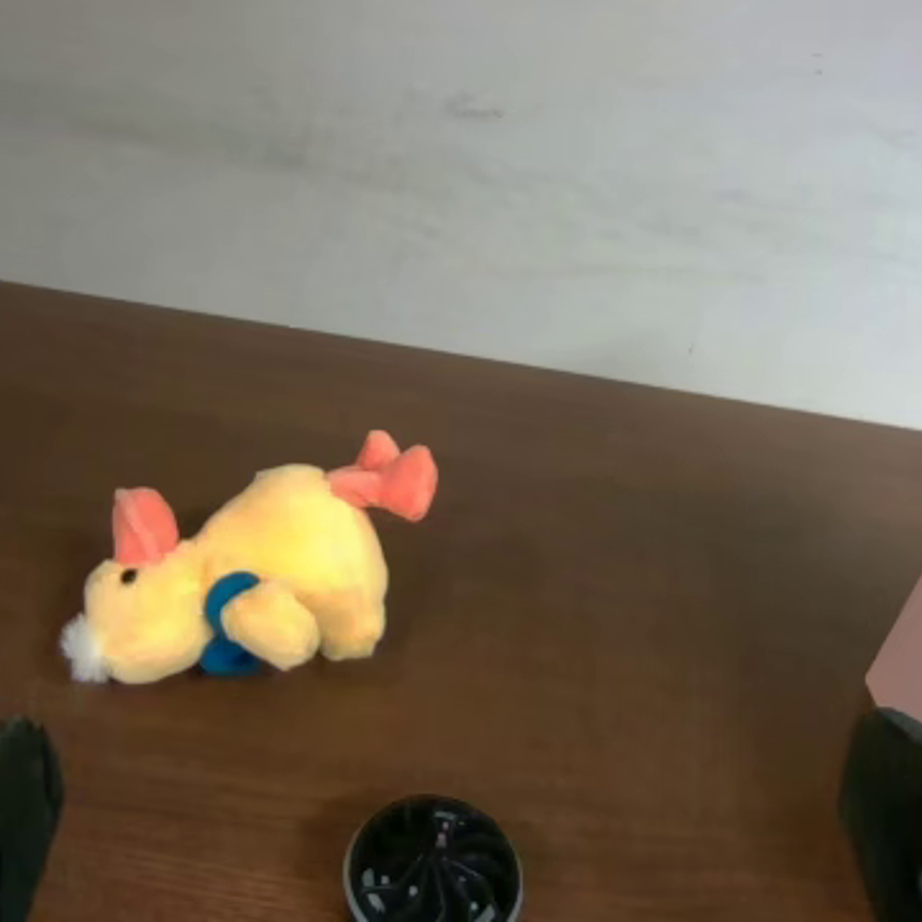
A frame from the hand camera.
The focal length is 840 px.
If a gripper meant to grasp the leftmost of the black disc at column 434, row 869 or the yellow plush toy at column 229, row 600 in the image slipped onto the other one, which did it end up grasping?
The black disc
If a tool sweeps the black disc at column 434, row 869 leftward in the camera image, does the black disc at column 434, row 869 get closer to the yellow plush toy at column 229, row 600?
Yes
After rotating the image 180 degrees, would the black disc at column 434, row 869 be shown lower than the yellow plush toy at column 229, row 600?
No
Treating the image as a 2D array with row 0 at the bottom, is the yellow plush toy at column 229, row 600 in a higher-numbered row than the black disc at column 434, row 869?
Yes
